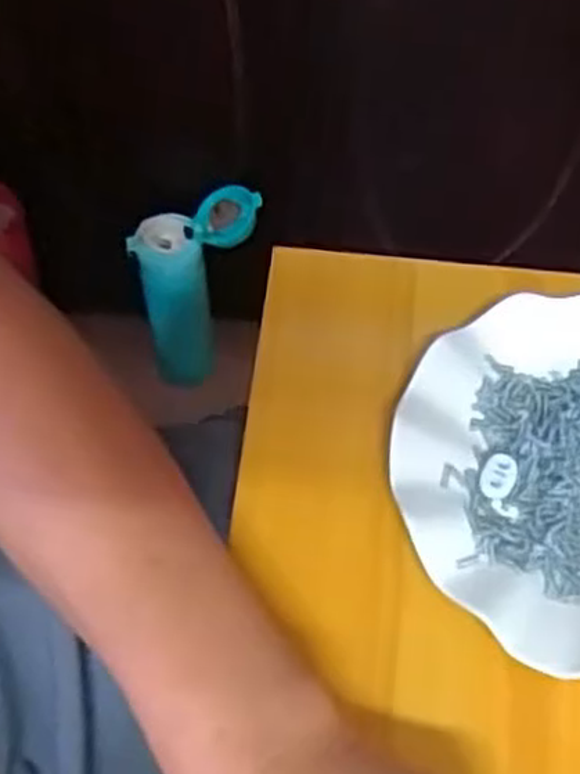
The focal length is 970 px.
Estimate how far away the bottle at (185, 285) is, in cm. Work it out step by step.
Opposite edges: (233, 184), (172, 383)
Physical size ≈ 20.6 cm
Apparent size = sqrt((233 - 172)^2 + (383 - 184)^2) = 208 px
Distance from the camera = focal length * physical size / apparent size = 970 * 20.6 / 208 = 96.1 cm
